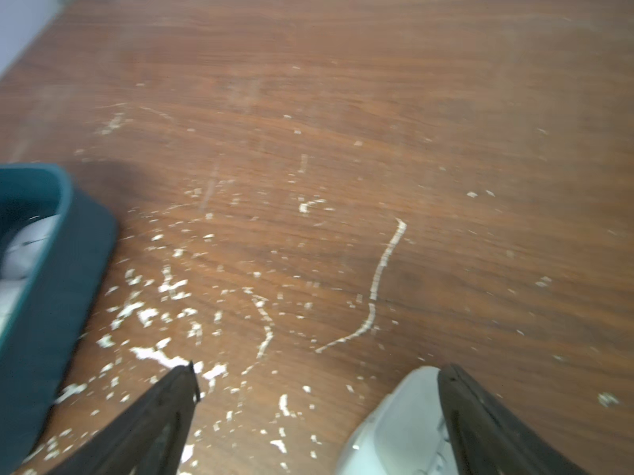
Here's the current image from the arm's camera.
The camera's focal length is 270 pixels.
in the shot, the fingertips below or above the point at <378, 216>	below
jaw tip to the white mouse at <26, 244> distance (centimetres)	31.1
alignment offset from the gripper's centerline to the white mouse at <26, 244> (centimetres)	left: 26.8 and down: 3.3
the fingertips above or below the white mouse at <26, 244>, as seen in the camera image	below
